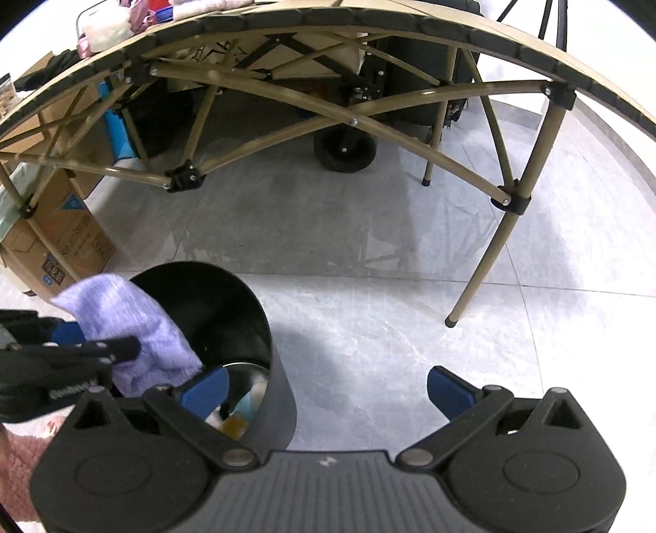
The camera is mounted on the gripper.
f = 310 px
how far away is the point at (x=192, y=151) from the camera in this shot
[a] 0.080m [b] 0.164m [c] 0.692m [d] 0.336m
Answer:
[d] 0.336m
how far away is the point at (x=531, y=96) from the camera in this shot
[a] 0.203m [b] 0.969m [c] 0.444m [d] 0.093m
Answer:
[b] 0.969m
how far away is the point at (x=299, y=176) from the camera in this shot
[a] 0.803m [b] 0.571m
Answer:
[a] 0.803m
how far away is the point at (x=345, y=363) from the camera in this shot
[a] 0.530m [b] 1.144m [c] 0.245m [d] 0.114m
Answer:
[a] 0.530m
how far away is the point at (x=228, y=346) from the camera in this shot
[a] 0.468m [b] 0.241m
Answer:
[a] 0.468m
